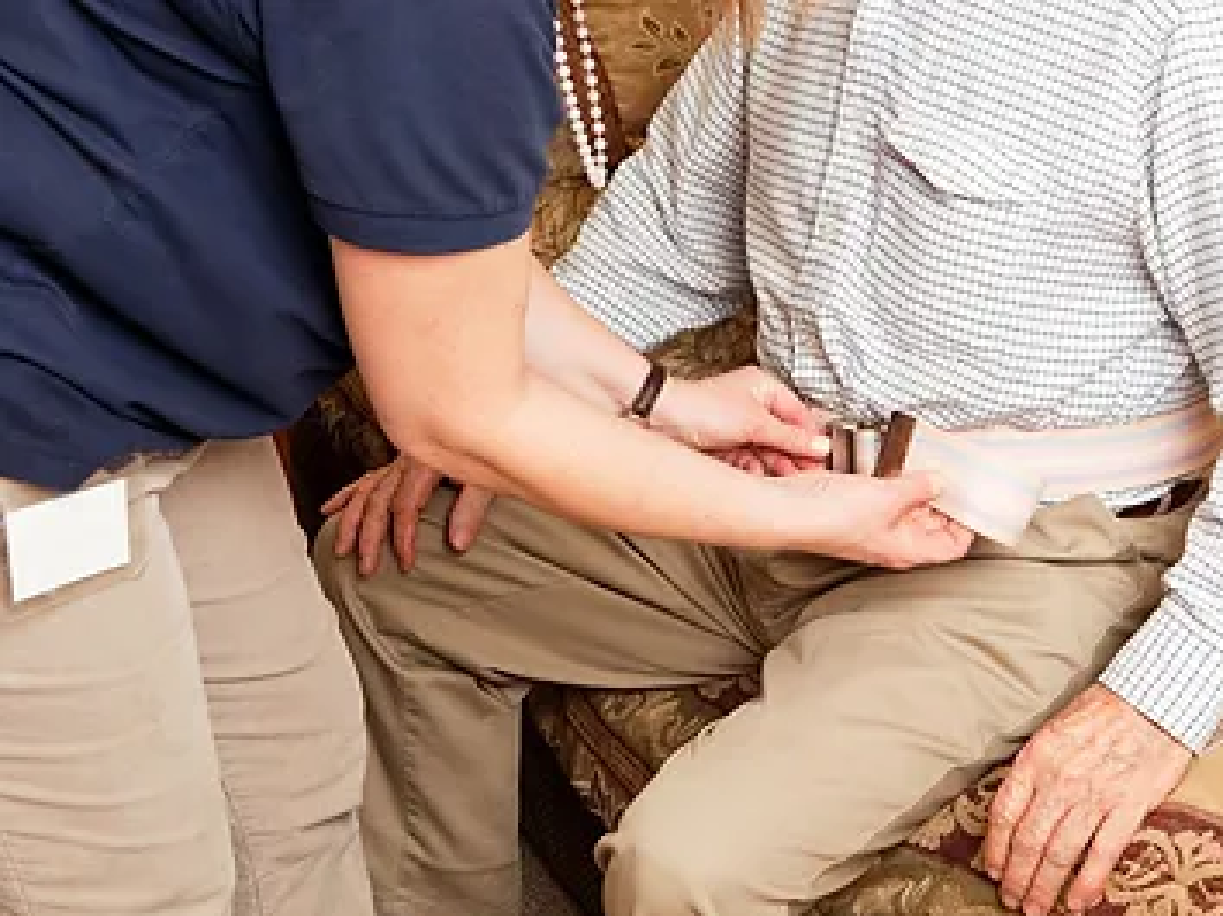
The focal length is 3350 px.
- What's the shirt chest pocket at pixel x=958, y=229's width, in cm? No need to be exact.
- 13 centimetres
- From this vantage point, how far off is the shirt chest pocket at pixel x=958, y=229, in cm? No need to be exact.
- 235 centimetres
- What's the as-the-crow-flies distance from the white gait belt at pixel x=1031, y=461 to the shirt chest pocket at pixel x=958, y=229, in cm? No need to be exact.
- 17 centimetres
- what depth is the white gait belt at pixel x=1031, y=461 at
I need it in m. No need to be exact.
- 2.37 metres
